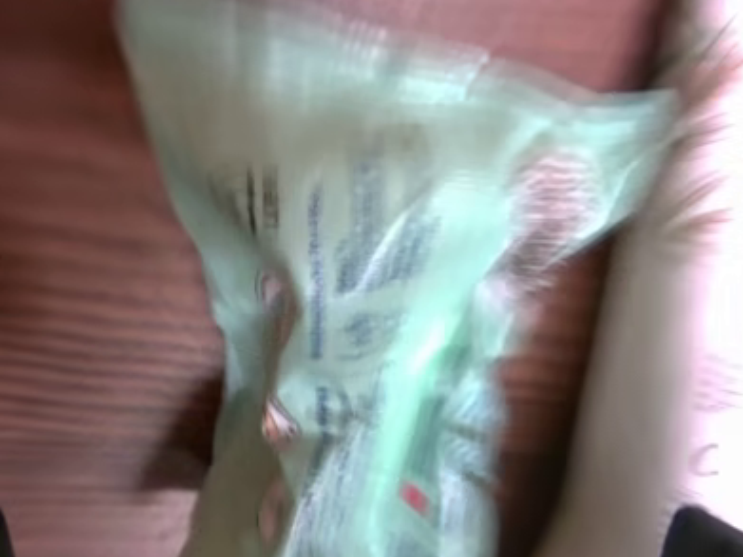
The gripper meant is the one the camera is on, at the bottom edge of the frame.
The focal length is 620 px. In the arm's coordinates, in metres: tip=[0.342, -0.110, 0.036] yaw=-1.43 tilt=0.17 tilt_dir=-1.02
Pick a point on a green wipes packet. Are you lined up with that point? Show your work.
Green wipes packet: pixel (392, 170)
Going straight down, the gripper lands at: (311, 503)
Error right in the picture ≈ 0.011 m
Error up in the picture ≈ 0.055 m
Picture right, in the arm's axes = (cos(yaw), sin(yaw)) = (cos(-1.43), sin(-1.43)) = (0.140, -0.990)
Picture up, in the arm's axes = (-sin(yaw), cos(yaw)) = (0.990, 0.140)
Move = error right × picture right + error up × picture up = 0.011 × (0.140, -0.990) + 0.055 × (0.990, 0.140) = (0.056, -0.003) m
New position = tip + move = (0.342, -0.110) + (0.056, -0.003) = (0.398, -0.113) m
Distance to move = √(0.056² + (-0.003)²) = 0.056 m
Lined up (within 0.02 m)? 0.056 ≥ 0.02, so no
